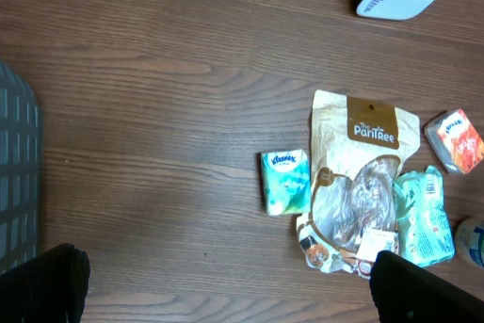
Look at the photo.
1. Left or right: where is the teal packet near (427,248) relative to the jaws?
The answer is right.
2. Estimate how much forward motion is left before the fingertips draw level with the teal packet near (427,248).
0.224 m.
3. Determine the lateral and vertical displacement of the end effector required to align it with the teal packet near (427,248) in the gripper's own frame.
Move 0.255 m to the right and 0.205 m down.
